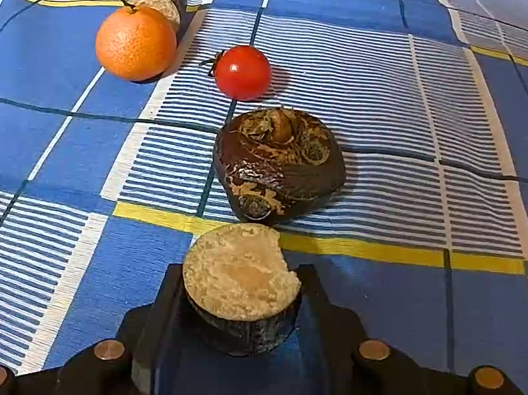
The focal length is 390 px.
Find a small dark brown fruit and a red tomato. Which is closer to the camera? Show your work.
Small dark brown fruit: pixel (279, 164), depth: about 12.9 cm
Red tomato: pixel (240, 69), depth: about 17.1 cm
Depths: 12.9 < 17.1
Answer: small dark brown fruit
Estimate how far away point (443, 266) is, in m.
0.126
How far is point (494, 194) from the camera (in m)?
0.146
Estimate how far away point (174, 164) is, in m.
0.158
